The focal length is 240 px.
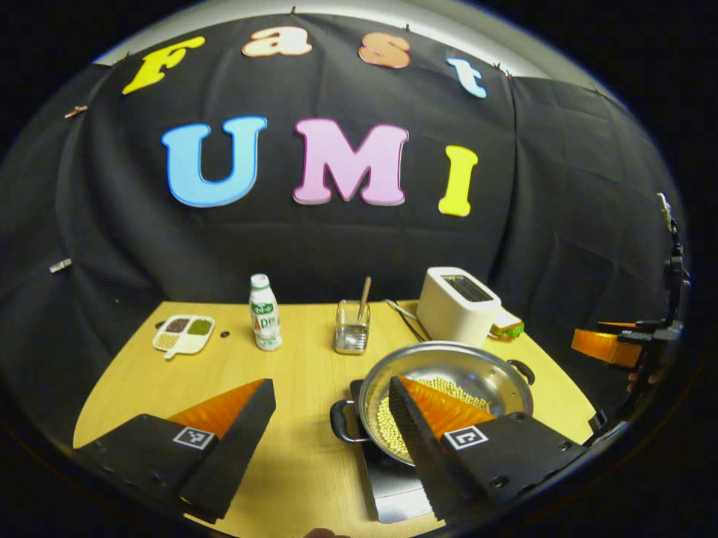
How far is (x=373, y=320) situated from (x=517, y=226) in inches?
31.24

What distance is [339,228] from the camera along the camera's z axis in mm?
750

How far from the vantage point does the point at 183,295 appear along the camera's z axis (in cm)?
64.6

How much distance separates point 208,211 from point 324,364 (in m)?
0.590

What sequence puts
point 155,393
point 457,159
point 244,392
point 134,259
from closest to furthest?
1. point 244,392
2. point 155,393
3. point 134,259
4. point 457,159

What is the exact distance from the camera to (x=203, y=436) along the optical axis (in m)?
0.056

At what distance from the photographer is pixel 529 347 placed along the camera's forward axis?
0.516m

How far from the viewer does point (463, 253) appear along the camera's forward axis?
2.980ft

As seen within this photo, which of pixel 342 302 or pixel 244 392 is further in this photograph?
pixel 342 302

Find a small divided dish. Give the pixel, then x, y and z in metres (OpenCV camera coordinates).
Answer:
(182, 332), at (-0.457, 0.192, 0.483)

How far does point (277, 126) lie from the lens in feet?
1.853

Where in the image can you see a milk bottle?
[264, 323]

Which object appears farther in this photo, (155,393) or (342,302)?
(342,302)

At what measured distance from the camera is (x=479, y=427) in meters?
0.069

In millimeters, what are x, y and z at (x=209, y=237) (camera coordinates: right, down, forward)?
(-458, -115, 628)

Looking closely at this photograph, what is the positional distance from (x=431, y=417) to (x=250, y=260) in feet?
2.388

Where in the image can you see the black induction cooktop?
(390, 486)

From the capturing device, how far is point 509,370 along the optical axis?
13.05 inches

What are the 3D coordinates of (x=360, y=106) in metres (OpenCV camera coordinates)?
(0.026, -0.597, 0.608)

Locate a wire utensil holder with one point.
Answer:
[351, 336]

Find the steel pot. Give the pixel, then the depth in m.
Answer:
(460,370), 0.392 m

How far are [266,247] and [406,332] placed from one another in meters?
0.509

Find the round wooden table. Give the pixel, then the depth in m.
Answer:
(190,381), 0.363 m
